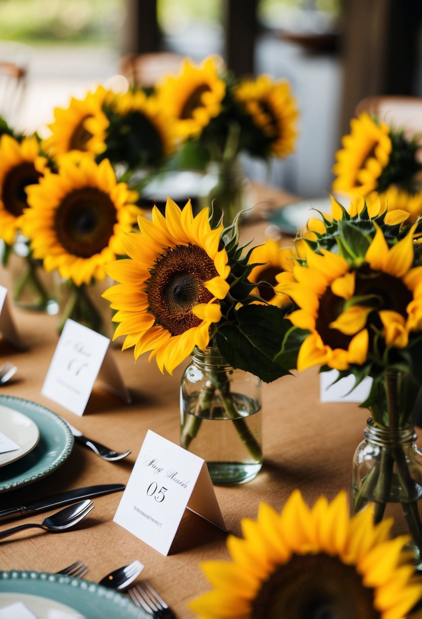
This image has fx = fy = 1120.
Is the white place card @ (165, 493) set back farther from the camera than the spot at pixel (52, 208)?
A: Yes
B: No
B
Tell me the distance from the viewpoint to the clear glass mason jar @ (222, 417).
A: 105 mm
B: 231 mm
C: 508 mm
D: 1114 mm
D
Estimate how far from the lens the teal ceramic plate @ (299, 214) is.
A: 3012 mm
B: 1945 mm
B
I'm trying to figure out if the spot at pixel (328, 288) or the spot at pixel (127, 437) is closer to the camera. Which?
A: the spot at pixel (328, 288)
B: the spot at pixel (127, 437)
A
